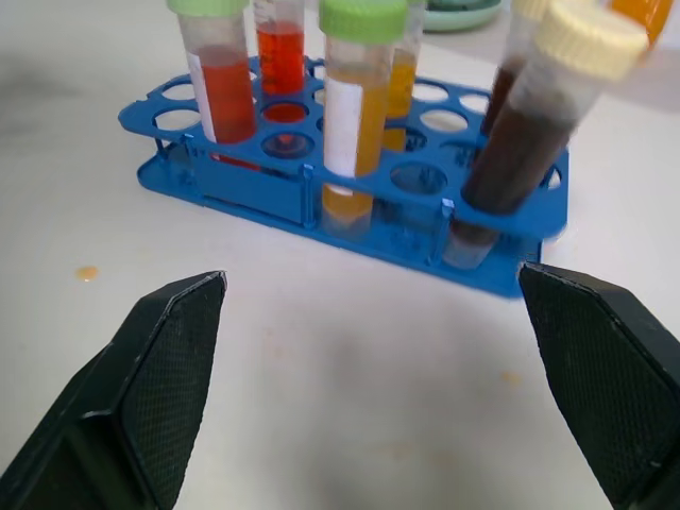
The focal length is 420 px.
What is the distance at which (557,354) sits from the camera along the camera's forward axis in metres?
0.084

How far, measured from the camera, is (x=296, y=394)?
6.76 inches

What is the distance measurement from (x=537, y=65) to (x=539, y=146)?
0.094 feet

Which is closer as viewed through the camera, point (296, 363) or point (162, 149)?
point (296, 363)

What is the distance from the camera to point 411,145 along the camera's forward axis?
23.8cm

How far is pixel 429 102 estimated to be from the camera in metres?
0.257

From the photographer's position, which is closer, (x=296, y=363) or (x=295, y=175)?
(x=296, y=363)

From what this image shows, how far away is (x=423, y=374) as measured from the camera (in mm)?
180

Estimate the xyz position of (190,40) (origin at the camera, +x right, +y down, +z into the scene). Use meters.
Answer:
(-0.062, -0.092, 0.180)

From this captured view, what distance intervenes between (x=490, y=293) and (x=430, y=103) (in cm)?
12.2

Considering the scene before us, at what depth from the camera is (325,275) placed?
8.65 inches

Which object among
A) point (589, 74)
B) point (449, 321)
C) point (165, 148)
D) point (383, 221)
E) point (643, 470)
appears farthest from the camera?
point (165, 148)

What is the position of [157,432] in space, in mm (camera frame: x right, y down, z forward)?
(-27, 28, 64)

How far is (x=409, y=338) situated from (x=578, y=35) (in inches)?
5.18

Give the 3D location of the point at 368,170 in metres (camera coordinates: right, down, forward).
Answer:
(0.016, -0.039, 0.199)

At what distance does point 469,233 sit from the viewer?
195mm

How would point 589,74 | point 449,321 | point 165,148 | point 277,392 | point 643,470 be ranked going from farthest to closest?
point 165,148 > point 449,321 > point 277,392 > point 589,74 > point 643,470

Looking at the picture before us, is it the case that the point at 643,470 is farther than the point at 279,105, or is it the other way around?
the point at 279,105

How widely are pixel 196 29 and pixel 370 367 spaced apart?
0.527 ft

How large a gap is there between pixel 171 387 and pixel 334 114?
0.139 meters

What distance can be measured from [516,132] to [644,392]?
0.122 meters

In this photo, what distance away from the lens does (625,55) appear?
0.418 feet

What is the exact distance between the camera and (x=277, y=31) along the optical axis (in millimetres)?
240
